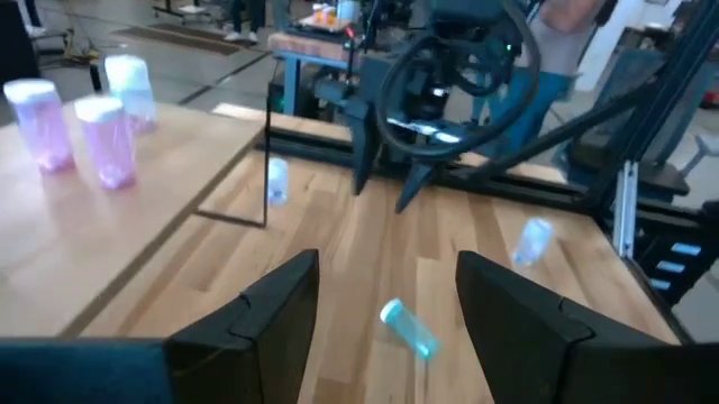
Query: Where is the pink bottle at (98, 110) left-right relative to the gripper fingers, and how far? (Unit: mm)
Result: That's 184 millimeters to the left.
Query: The pink bottle at (98, 110) relative to the end effector axis, up/down, as seen from the wrist camera? (Unit: mm)
Result: Jog 33 millimeters up.
Query: What is the remaining forward travel for the fingers to reach the pink bottle at (98, 110)? (Unit: mm)
Result: Around 146 millimeters to go.
